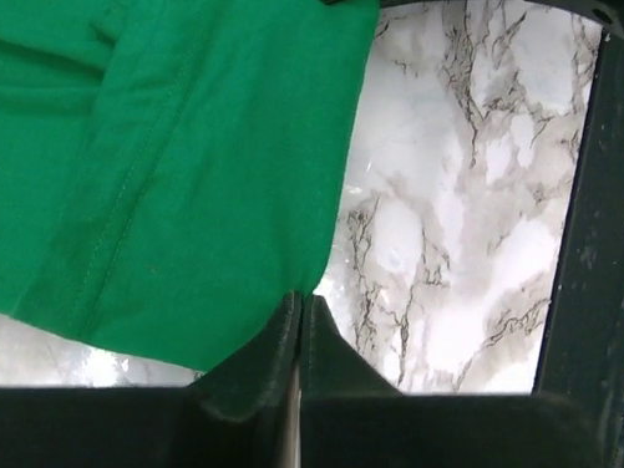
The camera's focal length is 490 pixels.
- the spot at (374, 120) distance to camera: 22.8 cm
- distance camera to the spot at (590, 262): 25.8 cm
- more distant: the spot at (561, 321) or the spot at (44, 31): The spot at (561, 321)
